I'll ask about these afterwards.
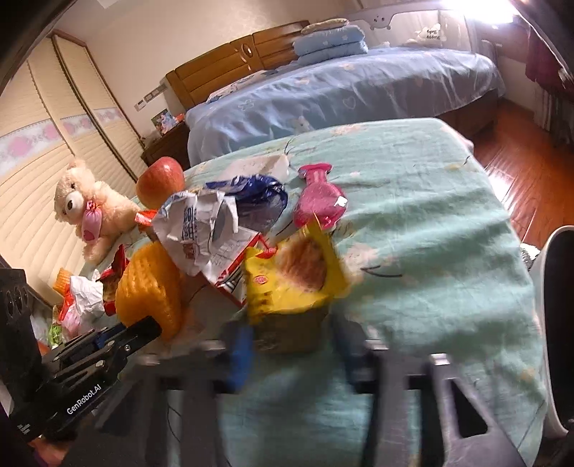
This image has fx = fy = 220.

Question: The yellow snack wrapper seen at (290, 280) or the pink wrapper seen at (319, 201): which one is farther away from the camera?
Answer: The pink wrapper.

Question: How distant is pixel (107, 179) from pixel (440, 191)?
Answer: 1540 mm.

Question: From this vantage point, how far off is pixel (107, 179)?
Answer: 965 mm.

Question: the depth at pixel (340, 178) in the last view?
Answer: 198 mm.

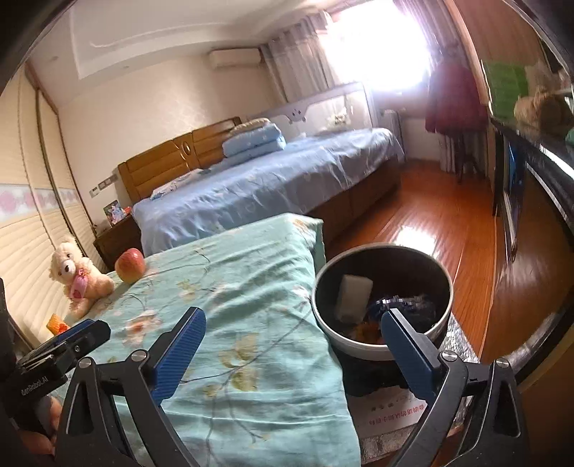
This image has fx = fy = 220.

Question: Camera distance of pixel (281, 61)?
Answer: 2359 mm.

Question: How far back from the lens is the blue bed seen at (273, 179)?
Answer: 833 mm.

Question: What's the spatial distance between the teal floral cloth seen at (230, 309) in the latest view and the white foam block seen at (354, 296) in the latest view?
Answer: 194 mm.

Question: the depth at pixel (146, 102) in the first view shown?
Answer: 1531 mm.

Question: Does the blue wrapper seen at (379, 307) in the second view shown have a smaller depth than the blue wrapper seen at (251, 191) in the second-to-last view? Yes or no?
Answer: No.

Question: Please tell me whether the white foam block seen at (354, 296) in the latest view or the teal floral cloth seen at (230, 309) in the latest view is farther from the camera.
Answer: The white foam block.

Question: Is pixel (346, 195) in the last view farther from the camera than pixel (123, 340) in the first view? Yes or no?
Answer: Yes.

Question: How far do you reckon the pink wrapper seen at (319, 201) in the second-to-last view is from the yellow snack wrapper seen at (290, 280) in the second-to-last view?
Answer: 87 mm.

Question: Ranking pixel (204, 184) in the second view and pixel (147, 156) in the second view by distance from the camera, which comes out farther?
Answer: Pixel (147, 156) in the second view.

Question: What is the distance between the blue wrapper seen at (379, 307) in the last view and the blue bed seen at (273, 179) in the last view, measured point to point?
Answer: 674 mm.

